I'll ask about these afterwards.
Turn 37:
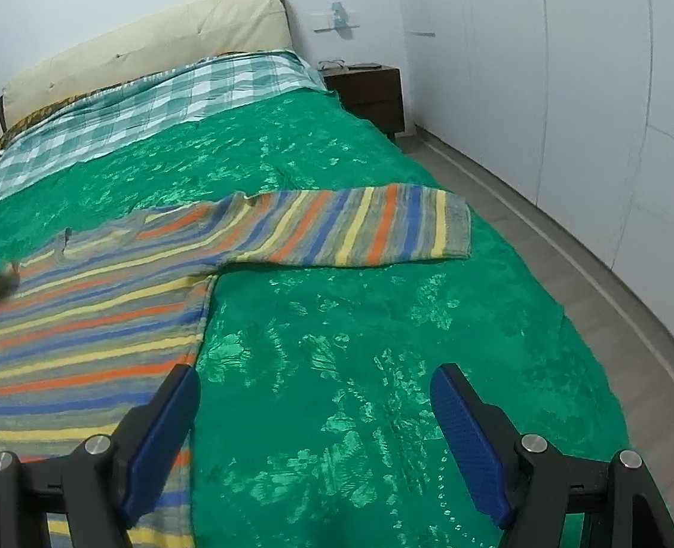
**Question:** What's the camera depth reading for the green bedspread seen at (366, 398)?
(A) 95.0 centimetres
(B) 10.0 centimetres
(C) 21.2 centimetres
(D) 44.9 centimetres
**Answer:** (C)

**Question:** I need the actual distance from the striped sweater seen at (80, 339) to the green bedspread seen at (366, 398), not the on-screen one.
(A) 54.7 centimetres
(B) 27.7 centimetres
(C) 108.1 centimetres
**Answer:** (B)

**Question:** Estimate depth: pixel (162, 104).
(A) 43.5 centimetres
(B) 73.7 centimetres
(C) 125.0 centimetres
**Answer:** (C)

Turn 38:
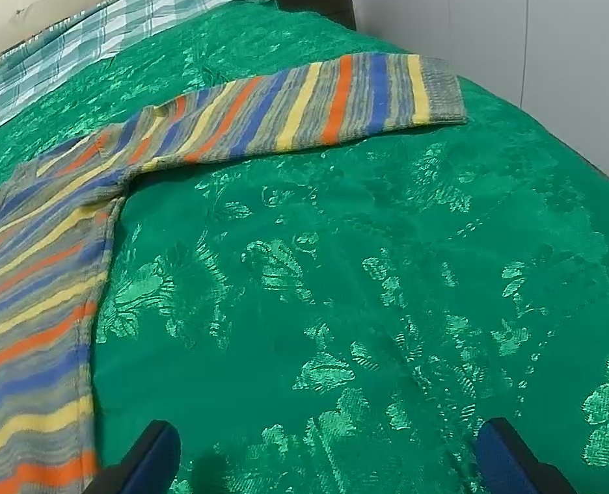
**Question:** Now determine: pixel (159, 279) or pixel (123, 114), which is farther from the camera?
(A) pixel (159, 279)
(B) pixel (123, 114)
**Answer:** (B)

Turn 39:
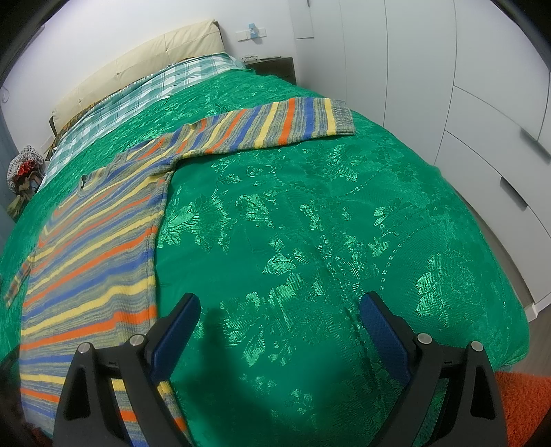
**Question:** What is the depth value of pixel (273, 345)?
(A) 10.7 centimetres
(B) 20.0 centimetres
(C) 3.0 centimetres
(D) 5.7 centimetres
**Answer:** (A)

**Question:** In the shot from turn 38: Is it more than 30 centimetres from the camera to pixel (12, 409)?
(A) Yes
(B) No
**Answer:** (B)

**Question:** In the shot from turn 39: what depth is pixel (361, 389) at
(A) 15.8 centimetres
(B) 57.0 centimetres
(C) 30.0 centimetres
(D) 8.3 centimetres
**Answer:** (D)

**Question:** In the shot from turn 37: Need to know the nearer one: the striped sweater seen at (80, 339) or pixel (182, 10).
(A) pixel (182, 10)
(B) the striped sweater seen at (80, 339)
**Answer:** (B)

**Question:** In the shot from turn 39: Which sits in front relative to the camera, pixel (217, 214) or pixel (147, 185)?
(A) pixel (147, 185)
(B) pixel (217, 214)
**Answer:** (B)

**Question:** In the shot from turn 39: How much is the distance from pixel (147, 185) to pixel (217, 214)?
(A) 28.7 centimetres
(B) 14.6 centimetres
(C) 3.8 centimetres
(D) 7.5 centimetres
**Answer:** (B)

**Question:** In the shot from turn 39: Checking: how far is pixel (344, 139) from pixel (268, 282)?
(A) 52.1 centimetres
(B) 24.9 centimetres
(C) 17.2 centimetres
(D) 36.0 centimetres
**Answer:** (C)

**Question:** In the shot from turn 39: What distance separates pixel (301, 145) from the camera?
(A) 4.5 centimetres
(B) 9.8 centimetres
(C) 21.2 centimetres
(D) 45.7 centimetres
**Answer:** (C)

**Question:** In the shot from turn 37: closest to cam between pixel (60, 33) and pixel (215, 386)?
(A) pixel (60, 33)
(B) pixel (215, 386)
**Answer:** (B)

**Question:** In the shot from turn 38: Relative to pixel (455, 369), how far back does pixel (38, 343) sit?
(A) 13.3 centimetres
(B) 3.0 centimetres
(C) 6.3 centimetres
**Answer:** (C)

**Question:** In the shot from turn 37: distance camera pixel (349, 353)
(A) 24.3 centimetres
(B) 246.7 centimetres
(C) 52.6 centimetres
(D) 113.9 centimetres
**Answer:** (A)

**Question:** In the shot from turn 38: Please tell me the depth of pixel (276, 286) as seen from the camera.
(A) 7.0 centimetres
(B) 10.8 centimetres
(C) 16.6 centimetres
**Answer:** (C)

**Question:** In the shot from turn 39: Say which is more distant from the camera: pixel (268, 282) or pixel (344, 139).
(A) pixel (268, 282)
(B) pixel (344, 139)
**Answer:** (B)

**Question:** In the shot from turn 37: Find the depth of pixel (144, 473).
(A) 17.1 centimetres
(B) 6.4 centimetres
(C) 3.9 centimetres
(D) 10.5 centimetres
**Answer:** (B)

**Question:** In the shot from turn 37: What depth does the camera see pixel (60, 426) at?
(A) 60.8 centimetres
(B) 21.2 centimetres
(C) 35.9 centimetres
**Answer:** (B)

